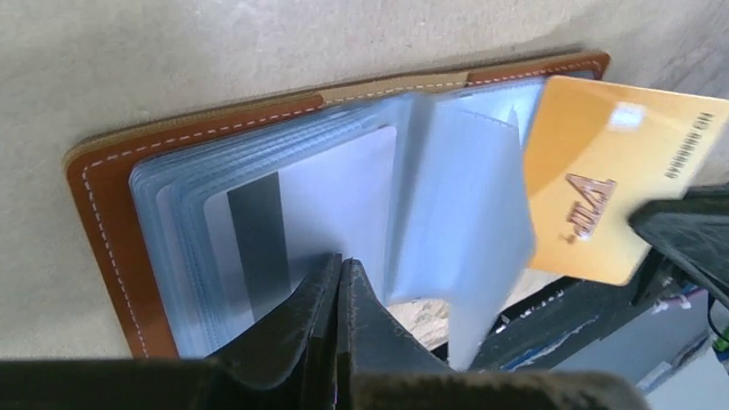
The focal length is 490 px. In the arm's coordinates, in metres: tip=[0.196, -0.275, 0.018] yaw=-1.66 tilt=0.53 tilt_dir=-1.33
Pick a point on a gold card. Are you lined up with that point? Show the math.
Gold card: at (623, 138)
Going straight down, the gripper lands at: (323, 240)
Error right in the image: about 0.093 m
Error up in the image: about 0.027 m
Image right, in the arm's axes = (cos(yaw), sin(yaw)) = (cos(-1.66), sin(-1.66)) = (-0.089, -0.996)
Image up, in the arm's axes = (-sin(yaw), cos(yaw)) = (0.996, -0.089)
Move = error right * image right + error up * image up = 0.093 * (-0.089, -0.996) + 0.027 * (0.996, -0.089) = (0.019, -0.095) m
Target = tip + move = (0.196, -0.275) + (0.019, -0.095) = (0.215, -0.370) m
Length of the move = sqrt(0.019^2 + (-0.095)^2) = 0.097 m
Lined up (within 0.02 m)? 0.097 >= 0.02, so no
